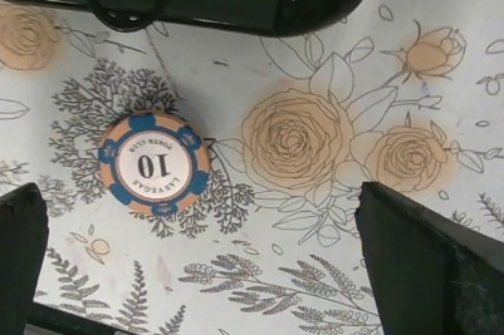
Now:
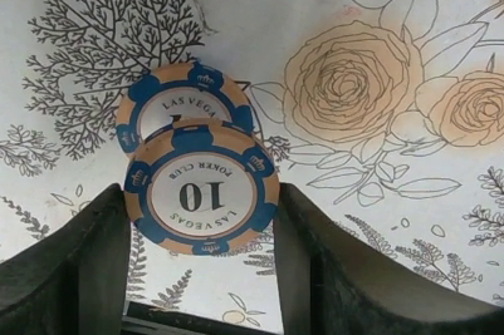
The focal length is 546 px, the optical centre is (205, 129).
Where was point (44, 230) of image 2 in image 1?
[64, 264]
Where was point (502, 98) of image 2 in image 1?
[424, 149]
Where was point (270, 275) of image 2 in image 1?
[254, 311]
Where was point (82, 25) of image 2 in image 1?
[89, 98]
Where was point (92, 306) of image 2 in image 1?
on the gripper
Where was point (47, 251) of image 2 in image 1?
on the gripper
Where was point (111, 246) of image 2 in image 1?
on the gripper
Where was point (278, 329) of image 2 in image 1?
out of view
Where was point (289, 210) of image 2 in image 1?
on the gripper
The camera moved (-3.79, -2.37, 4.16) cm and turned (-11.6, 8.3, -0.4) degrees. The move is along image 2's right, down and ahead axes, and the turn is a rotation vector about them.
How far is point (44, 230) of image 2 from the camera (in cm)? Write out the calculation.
Same point in image 1: (64, 264)
Lens distortion: small
Corrected for the turn = (64, 264) rotated by (11.6, -8.3, 0.4) degrees = (-20, 153)
Shift in y = 153 - 230 = -77 px
Pixels from centre = 153 - 129 = 24 px
Depth = (focal length × move down - pixels from centre × move ahead) / shift = (546 × (-2.37) - 24 × 4.16) / (-77) = (-1294.02 - 99.84) / (-77) = -1393.86 / (-77) = 18.1 cm
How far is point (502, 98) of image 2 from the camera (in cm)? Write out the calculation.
Same point in image 1: (424, 149)
Lens distortion: small
Corrected for the turn = (424, 149) rotated by (11.6, -8.3, 0.4) degrees = (339, 40)
Shift in x = 339 - 502 = -163 px
Pixels from centre = 339 - 205 = 134 px
Depth = (focal length × move right - pixels from centre × move ahead) / shift = (546 × (-3.79) - 134 × 4.16) / (-163) = (-2069.34 - 557.44) / (-163) = -2626.78 / (-163) = 16.1 cm
